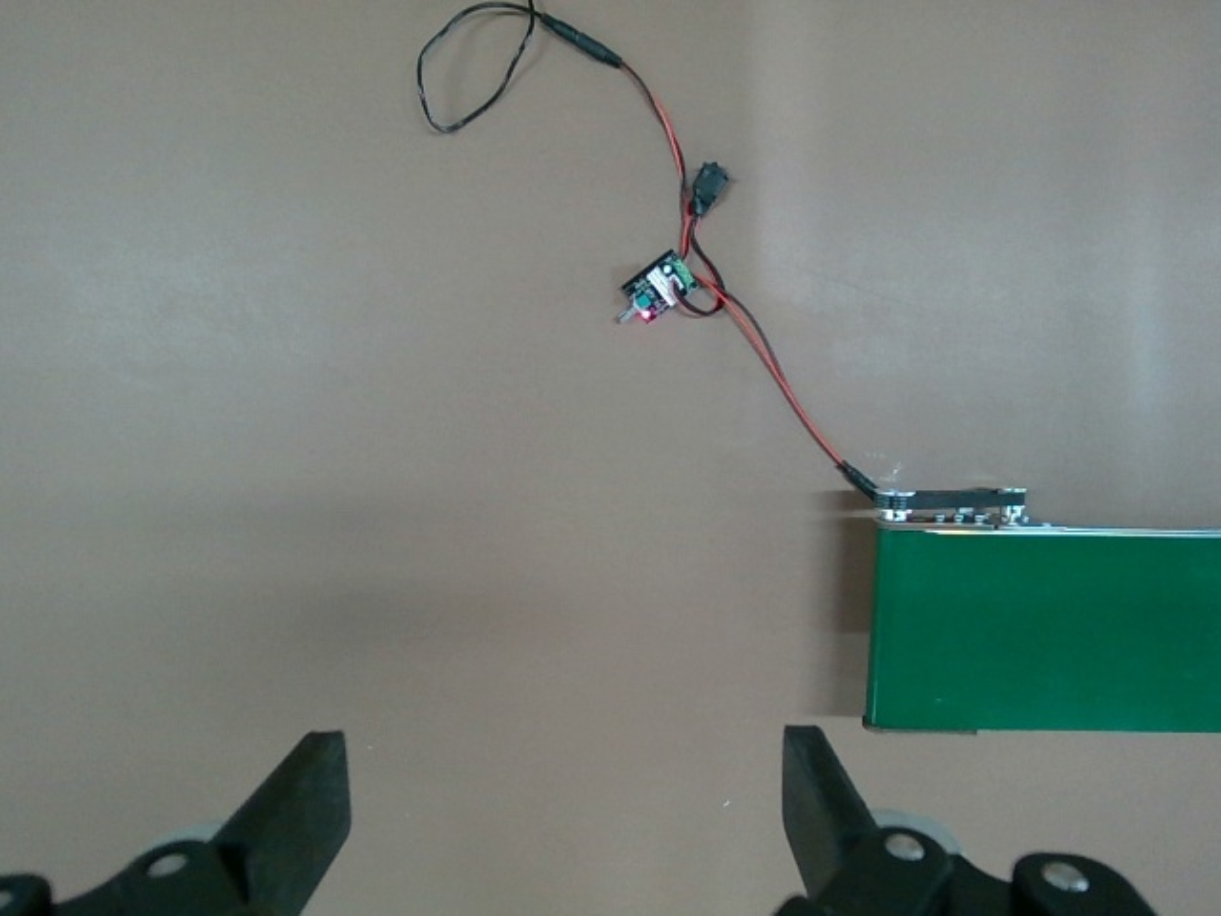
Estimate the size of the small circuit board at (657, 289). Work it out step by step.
True span ≈ 6.4 cm
Edges: (619, 318), (686, 268)
Span in pixels = √((686 - 619)² + (318 - 268)²) = 84 px
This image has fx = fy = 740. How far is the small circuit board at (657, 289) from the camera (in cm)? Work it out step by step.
Distance = focal length × true span / span in pixels = 740 × 6.4 / 84 = 56.4 cm
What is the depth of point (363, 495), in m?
0.597
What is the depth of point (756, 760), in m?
0.619
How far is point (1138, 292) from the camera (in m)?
0.572
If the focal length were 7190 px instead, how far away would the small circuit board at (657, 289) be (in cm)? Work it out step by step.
Distance = focal length × true span / span in pixels = 7190 × 6.4 / 84 = 547.8 cm
